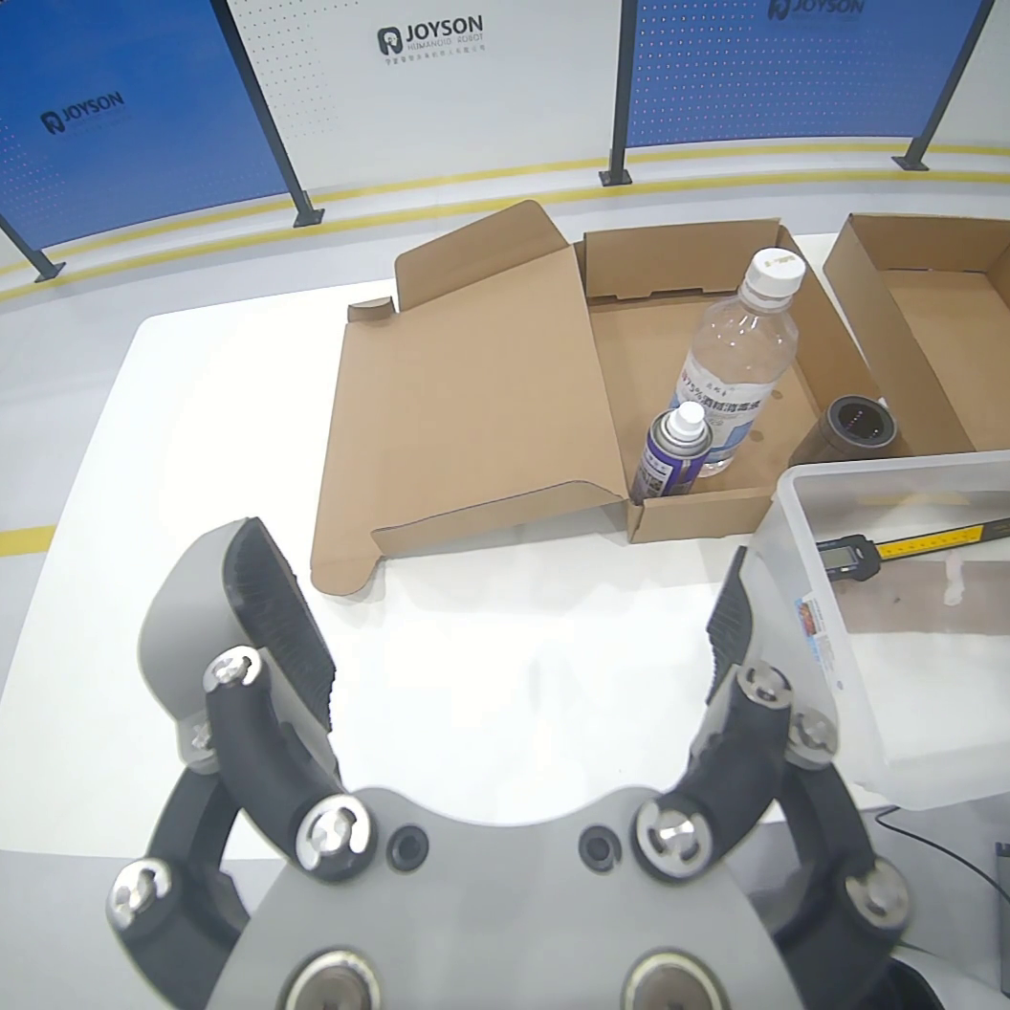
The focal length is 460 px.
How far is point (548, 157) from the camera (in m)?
2.072
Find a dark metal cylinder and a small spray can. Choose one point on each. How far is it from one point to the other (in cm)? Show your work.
Dark metal cylinder: pixel (854, 429), depth ≈ 34.8 cm
Small spray can: pixel (680, 436), depth ≈ 30.3 cm
Gap in the image plane ≈ 15.8 cm
Depth gap = 34.8 - 30.3 = 4.5 cm
Distance = √(gap in the image plane² + depth gap²) = √(15.8² + 4.5²) = 16.4 cm
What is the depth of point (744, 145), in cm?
204.8
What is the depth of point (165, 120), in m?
1.794
